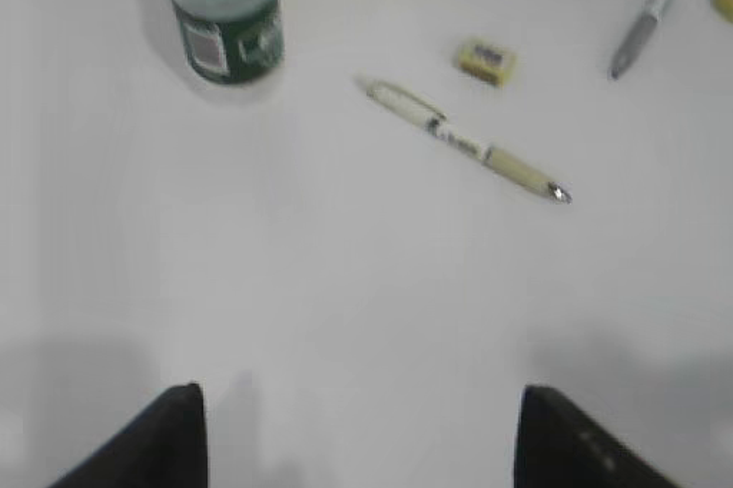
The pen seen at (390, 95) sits 43.9 cm from the camera.
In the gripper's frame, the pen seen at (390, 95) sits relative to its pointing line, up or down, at 0.7 cm up.
